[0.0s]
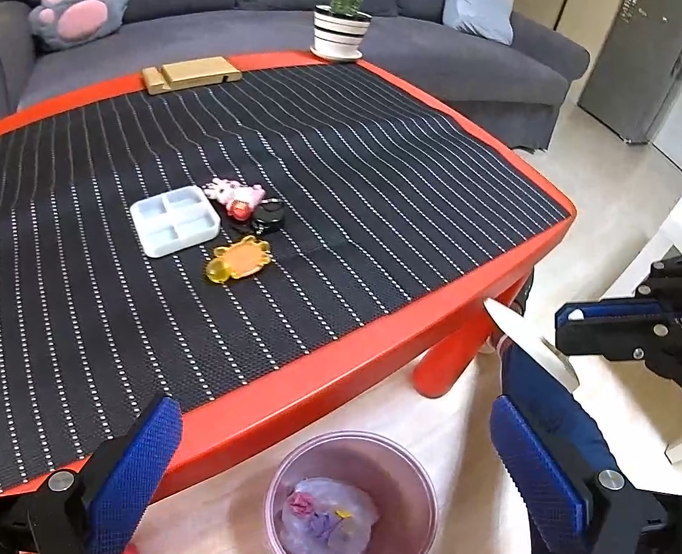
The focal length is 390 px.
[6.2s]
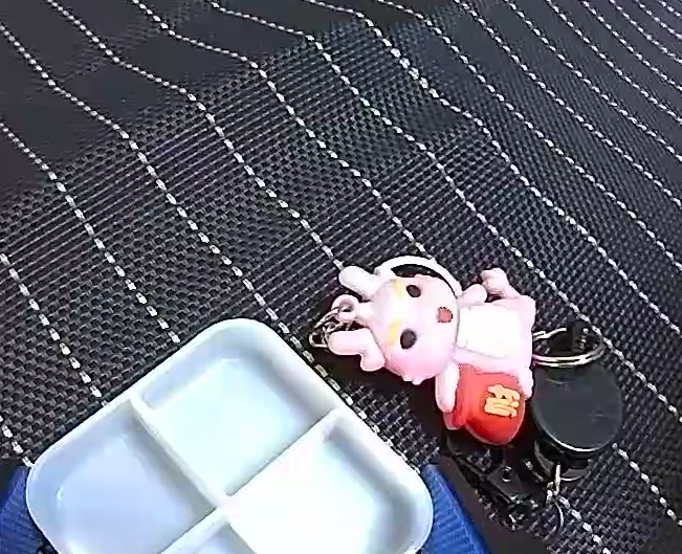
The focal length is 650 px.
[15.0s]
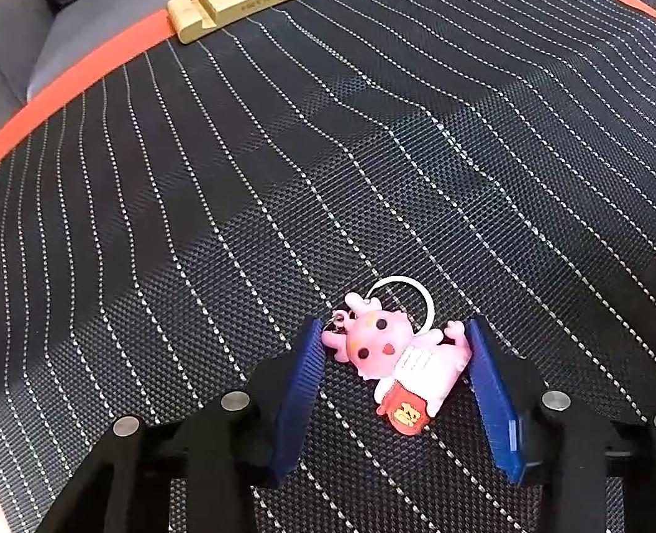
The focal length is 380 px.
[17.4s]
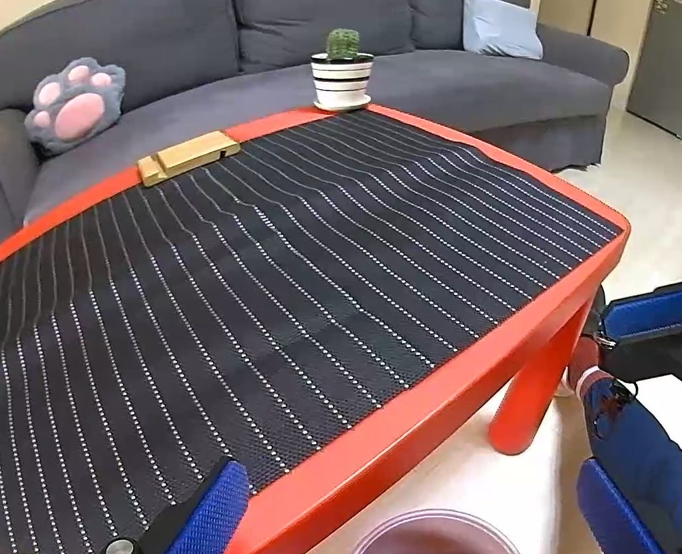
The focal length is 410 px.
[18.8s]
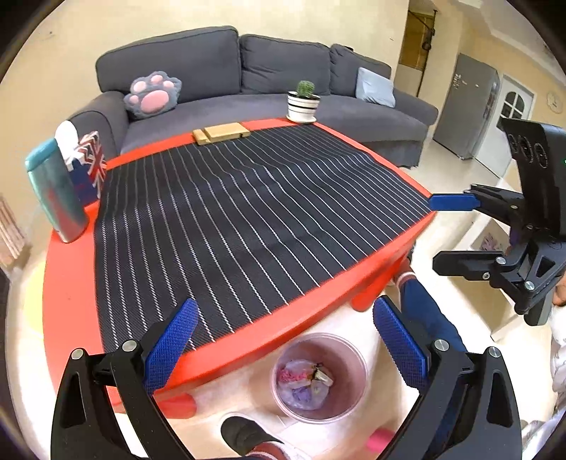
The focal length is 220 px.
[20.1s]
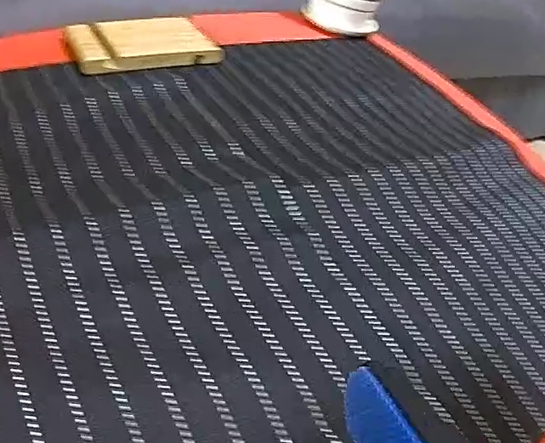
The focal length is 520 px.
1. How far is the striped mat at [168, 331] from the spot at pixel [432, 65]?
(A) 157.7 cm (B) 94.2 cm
(B) 94.2 cm
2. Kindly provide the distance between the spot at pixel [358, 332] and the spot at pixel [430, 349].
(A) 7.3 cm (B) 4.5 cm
(B) 4.5 cm
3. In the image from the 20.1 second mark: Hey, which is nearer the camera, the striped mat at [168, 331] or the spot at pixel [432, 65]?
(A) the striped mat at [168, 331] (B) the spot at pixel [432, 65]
(A) the striped mat at [168, 331]
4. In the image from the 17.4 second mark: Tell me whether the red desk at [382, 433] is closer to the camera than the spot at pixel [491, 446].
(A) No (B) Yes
(B) Yes
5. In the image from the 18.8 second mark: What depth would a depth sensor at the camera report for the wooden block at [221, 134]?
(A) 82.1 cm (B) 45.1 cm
(B) 45.1 cm
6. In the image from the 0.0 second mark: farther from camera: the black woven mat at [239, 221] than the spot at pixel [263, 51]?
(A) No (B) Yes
(A) No
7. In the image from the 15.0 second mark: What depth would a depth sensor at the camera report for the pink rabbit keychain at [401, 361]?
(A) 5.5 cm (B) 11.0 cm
(B) 11.0 cm
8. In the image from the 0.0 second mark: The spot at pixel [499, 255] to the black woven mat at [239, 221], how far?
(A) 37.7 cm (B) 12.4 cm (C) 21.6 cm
(C) 21.6 cm
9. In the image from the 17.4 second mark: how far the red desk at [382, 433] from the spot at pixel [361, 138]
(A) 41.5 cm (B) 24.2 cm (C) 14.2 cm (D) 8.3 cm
(A) 41.5 cm
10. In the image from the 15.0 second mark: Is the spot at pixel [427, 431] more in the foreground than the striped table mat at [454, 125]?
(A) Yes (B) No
(A) Yes
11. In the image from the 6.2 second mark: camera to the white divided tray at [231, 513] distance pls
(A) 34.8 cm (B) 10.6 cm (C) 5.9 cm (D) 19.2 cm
(B) 10.6 cm
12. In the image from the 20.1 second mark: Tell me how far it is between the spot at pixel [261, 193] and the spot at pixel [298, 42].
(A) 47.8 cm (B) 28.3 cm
(B) 28.3 cm
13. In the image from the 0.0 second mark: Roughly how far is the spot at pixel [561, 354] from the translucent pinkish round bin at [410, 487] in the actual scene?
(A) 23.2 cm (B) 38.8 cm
(B) 38.8 cm
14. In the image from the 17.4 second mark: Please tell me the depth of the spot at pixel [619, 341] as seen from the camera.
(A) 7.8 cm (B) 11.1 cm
(B) 11.1 cm
